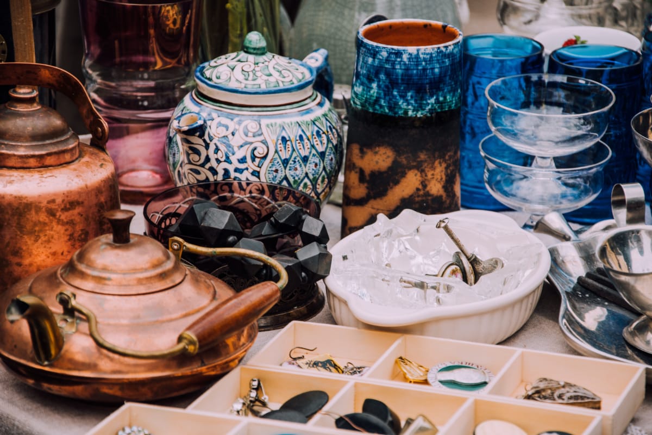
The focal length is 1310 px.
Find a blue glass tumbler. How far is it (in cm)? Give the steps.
Pixel: (620, 113)
Edges: (602, 45), (612, 216)
Size in pixels = sqrt((612 - 602)^2 + (216 - 45)^2) = 171 px
Real size: about 16.3 cm
Depth = focal length * real size / size in pixels = 1310 * 16.3 / 171 = 124.9 cm
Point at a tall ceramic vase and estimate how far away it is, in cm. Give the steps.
Pixel: (404, 121)
Edges: (390, 217), (416, 19)
Size in pixels = sqrt((416 - 390)^2 + (217 - 19)^2) = 200 px
Real size: about 17.9 cm
Depth = focal length * real size / size in pixels = 1310 * 17.9 / 200 = 117.2 cm
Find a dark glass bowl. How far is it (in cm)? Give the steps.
Pixel: (247, 216)
Edges: (175, 187), (323, 298)
Size in pixels = sqrt((323 - 175)^2 + (298 - 187)^2) = 185 px
Real size: about 16.2 cm
Depth = focal length * real size / size in pixels = 1310 * 16.2 / 185 = 114.7 cm
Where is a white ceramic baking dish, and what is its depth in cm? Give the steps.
Pixel: (459, 316)
Edges: (330, 306), (549, 267)
Size in pixels = sqrt((549 - 330)^2 + (306 - 267)^2) = 222 px
Real size: about 17.8 cm
Depth = focal length * real size / size in pixels = 1310 * 17.8 / 222 = 105.0 cm
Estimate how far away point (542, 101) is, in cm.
124.0
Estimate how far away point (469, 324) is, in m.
1.030
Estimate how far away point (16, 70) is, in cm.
108.5
